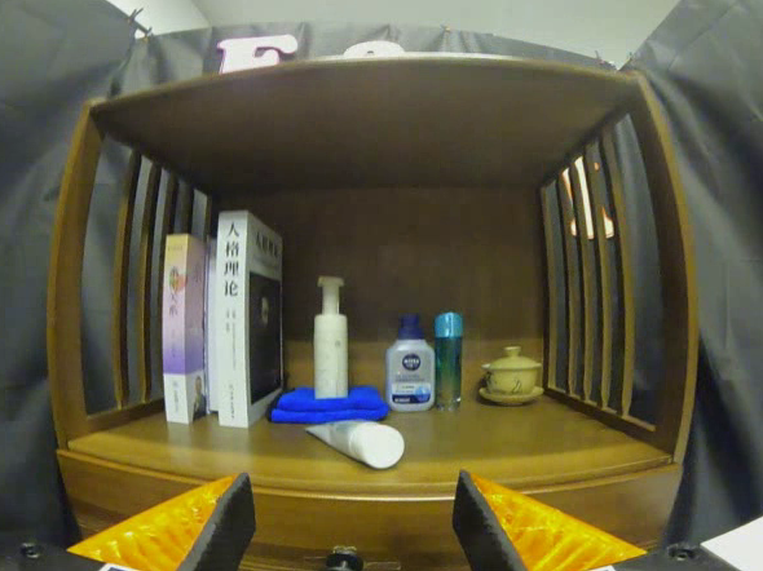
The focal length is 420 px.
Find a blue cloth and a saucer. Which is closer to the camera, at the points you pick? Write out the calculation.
Blue cloth: pixel (296, 408), depth ≈ 47.3 cm
Saucer: pixel (497, 398), depth ≈ 54.2 cm
Compare the depths: 47.3 < 54.2
Answer: blue cloth
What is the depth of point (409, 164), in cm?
56.0
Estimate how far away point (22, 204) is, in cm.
72.0
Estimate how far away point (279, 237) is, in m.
0.60
